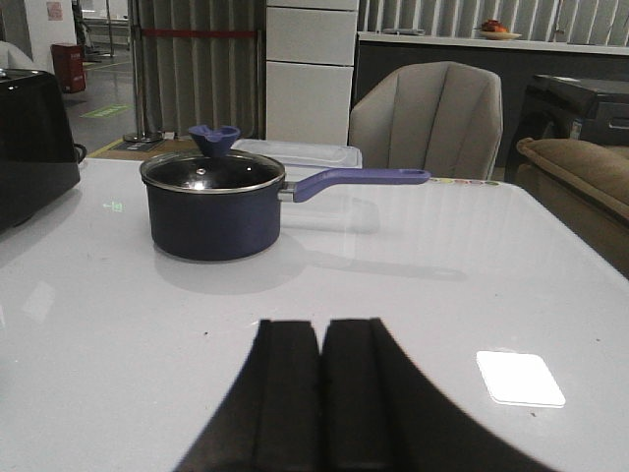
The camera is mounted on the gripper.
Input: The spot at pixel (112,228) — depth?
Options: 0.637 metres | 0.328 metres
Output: 0.637 metres
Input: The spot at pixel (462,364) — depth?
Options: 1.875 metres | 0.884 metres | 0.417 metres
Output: 0.417 metres
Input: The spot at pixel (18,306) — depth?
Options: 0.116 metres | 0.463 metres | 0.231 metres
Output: 0.463 metres
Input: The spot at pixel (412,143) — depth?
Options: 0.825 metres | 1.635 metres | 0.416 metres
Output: 1.635 metres
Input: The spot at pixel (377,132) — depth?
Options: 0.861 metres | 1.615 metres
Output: 1.615 metres
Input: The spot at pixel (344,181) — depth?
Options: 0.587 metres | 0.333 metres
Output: 0.587 metres
